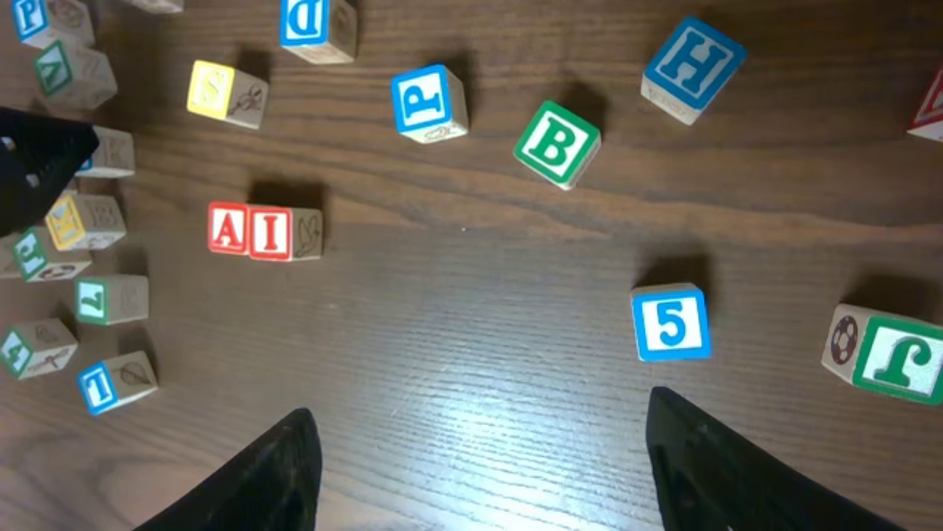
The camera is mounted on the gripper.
Question: Tallying items from right to left across the image, does the cube seen at (x=669, y=307) get tallied before the cream fish block seen at (x=227, y=98)?
Answer: Yes

Question: Listing the cream fish block seen at (x=227, y=98) and the cube seen at (x=669, y=307) by position from left to right, someone accidentally reversed the order. Which ended up last, the cream fish block seen at (x=227, y=98) or the cube seen at (x=669, y=307)?
Answer: The cream fish block

